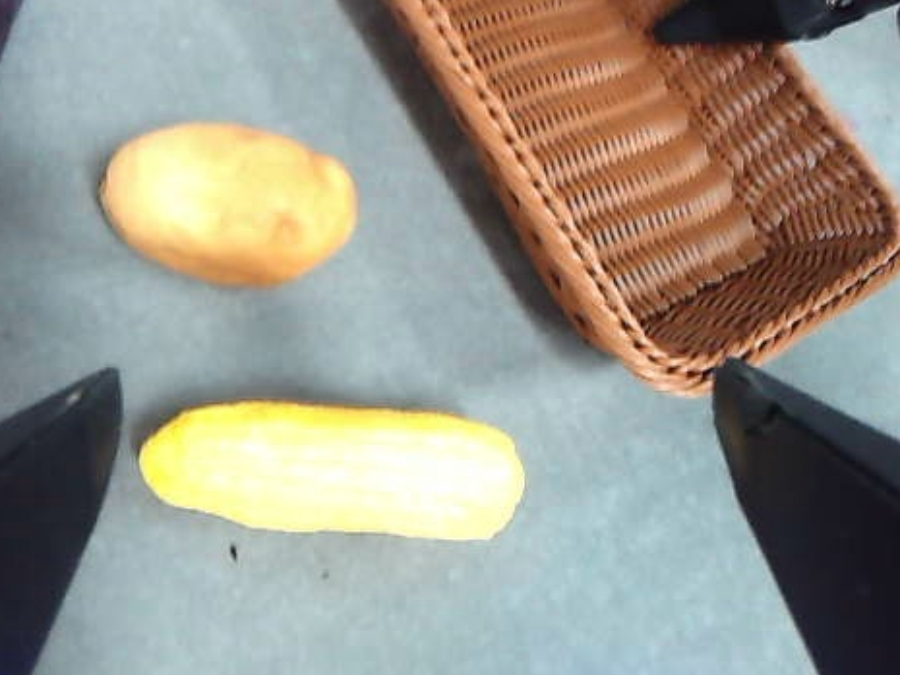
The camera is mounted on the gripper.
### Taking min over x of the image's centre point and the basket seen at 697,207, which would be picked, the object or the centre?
the centre

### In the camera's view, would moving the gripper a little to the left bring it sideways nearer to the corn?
yes

